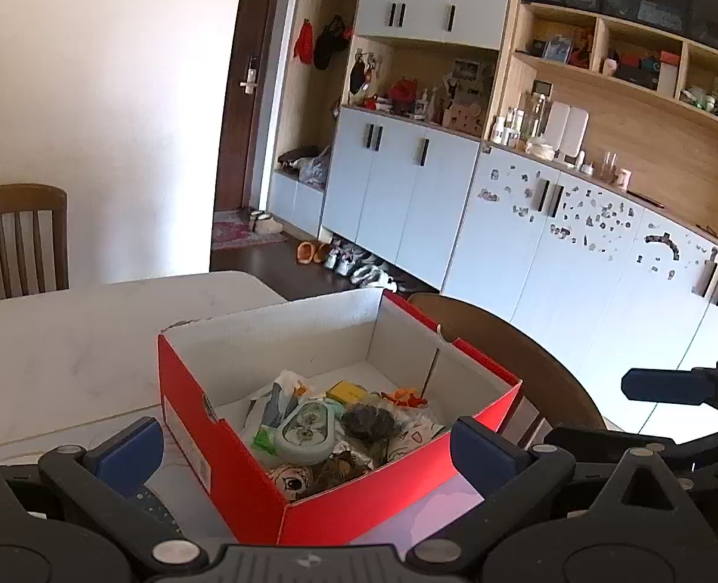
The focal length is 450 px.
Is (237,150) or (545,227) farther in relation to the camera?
(237,150)

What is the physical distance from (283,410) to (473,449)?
0.956 ft

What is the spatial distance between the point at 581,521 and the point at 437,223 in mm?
2233

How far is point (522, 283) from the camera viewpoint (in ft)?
6.373

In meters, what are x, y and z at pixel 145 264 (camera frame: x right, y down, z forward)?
(-0.694, -0.096, 1.343)

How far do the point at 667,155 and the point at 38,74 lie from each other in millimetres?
2346

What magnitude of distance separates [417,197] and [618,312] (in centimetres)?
115.7

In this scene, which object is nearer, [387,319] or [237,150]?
[387,319]

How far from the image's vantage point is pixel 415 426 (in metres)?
0.403

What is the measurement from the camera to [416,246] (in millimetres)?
2352

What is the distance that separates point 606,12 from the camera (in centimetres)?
143.6

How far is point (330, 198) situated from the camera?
2.752 meters

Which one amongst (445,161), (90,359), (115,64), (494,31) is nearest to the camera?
(90,359)

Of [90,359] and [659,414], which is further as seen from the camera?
[659,414]

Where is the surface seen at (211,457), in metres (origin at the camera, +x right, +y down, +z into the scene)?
(-0.111, 0.128, 0.313)

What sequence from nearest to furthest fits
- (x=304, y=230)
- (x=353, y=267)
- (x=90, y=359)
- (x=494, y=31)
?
(x=90, y=359) → (x=494, y=31) → (x=353, y=267) → (x=304, y=230)

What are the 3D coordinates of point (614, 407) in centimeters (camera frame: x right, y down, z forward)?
(114.2, 48.6, 169.6)

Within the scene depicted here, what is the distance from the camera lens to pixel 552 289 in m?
1.839

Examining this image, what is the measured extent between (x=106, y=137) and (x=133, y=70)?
210mm

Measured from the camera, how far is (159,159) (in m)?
1.223

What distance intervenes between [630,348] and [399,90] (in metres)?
1.955

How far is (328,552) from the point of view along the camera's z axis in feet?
0.183

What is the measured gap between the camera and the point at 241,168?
3.173 metres
